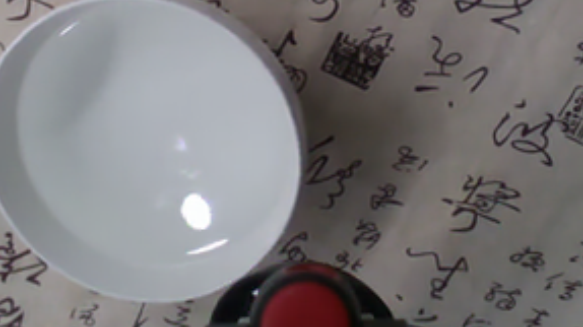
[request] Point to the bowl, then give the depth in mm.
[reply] column 147, row 149, 565 mm
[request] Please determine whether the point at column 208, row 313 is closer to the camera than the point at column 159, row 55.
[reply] No
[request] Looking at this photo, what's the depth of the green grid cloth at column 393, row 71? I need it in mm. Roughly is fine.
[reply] Green grid cloth not visible
